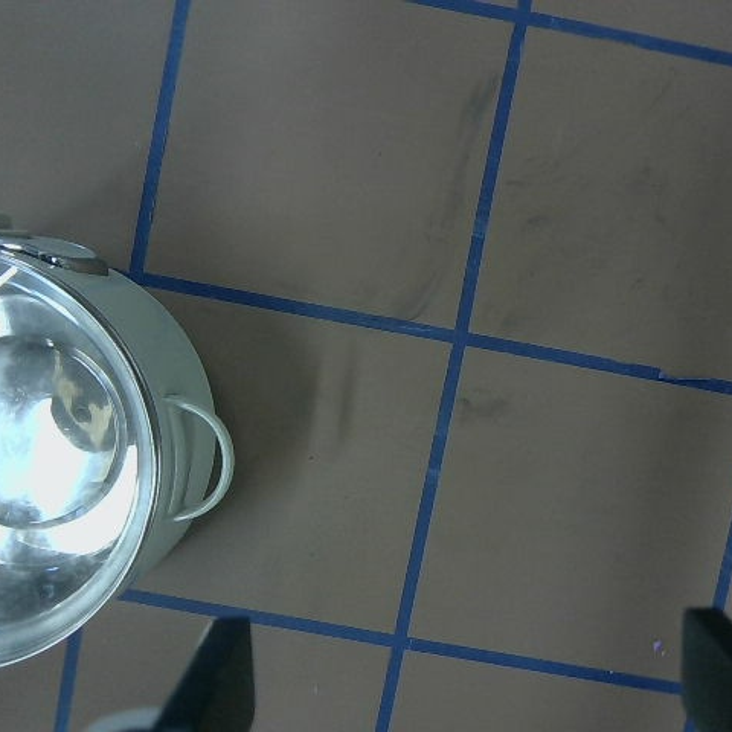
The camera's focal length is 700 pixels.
The image puts the pot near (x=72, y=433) at a depth of 0.485 meters.
Horizontally, the pot is offset from the gripper to the left.
